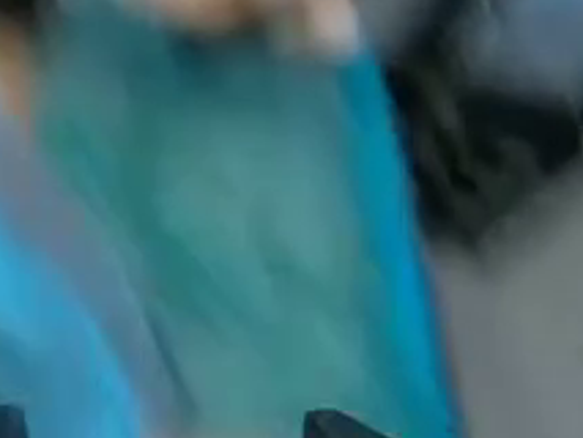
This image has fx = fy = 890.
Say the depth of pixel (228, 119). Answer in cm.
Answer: roughly 75.3 cm
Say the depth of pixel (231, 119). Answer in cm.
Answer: roughly 75.4 cm
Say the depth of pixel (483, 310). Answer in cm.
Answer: roughly 186.8 cm
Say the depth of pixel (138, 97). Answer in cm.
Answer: roughly 72.3 cm
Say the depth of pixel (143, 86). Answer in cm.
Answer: roughly 72.7 cm
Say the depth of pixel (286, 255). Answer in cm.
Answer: roughly 71.1 cm
